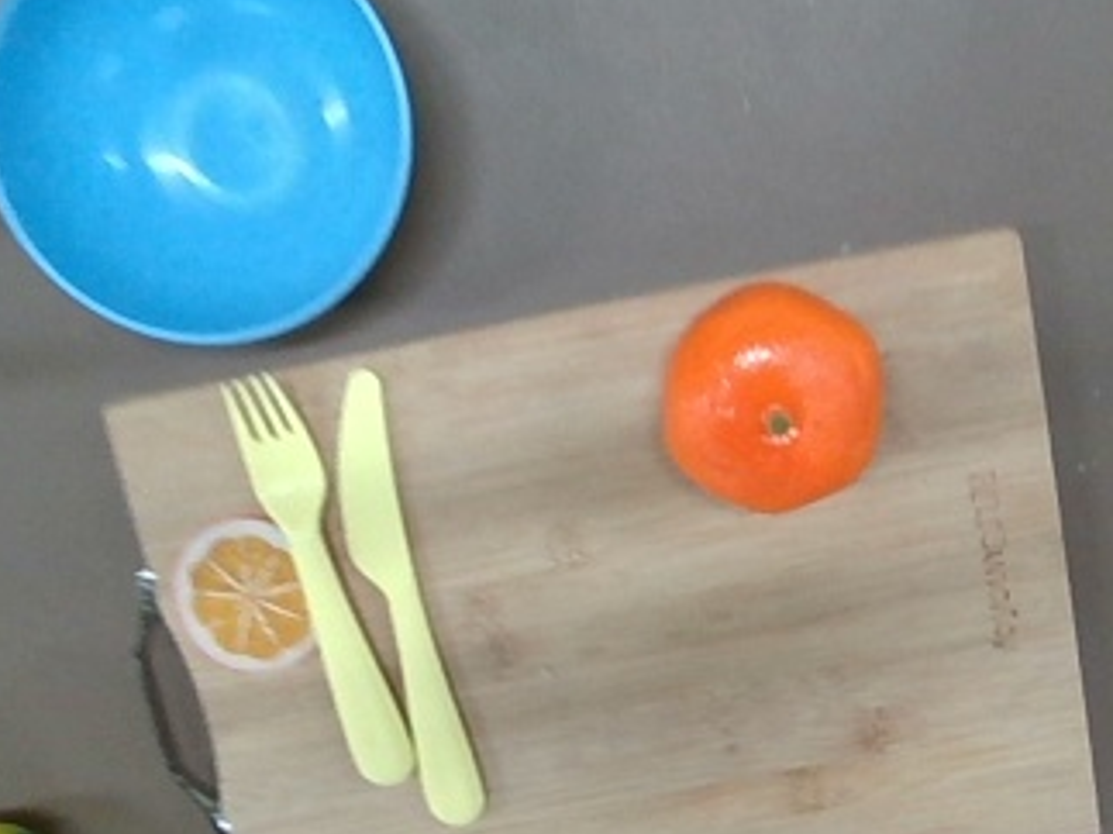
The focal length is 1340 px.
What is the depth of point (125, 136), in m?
0.445
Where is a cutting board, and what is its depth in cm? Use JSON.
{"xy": [728, 704], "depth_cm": 50.0}
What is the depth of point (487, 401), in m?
0.473
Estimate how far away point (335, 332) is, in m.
0.481
